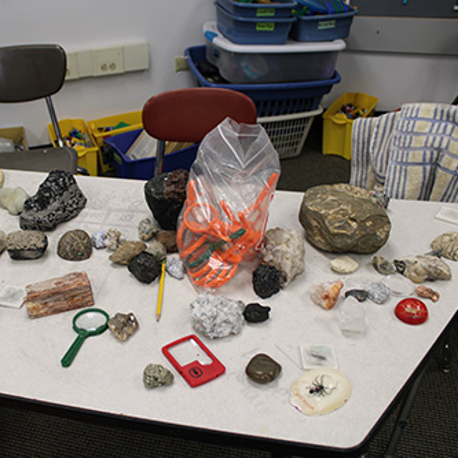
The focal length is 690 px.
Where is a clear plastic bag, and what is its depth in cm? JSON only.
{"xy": [227, 202], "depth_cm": 138.1}
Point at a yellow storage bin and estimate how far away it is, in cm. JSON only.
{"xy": [343, 123], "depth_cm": 260.2}
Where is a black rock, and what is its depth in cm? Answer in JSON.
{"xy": [52, 202], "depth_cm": 151.9}
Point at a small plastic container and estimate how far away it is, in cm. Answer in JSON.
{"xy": [271, 59], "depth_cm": 237.7}
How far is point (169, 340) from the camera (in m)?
1.262
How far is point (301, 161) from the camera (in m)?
2.672
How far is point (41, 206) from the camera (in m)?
1.513
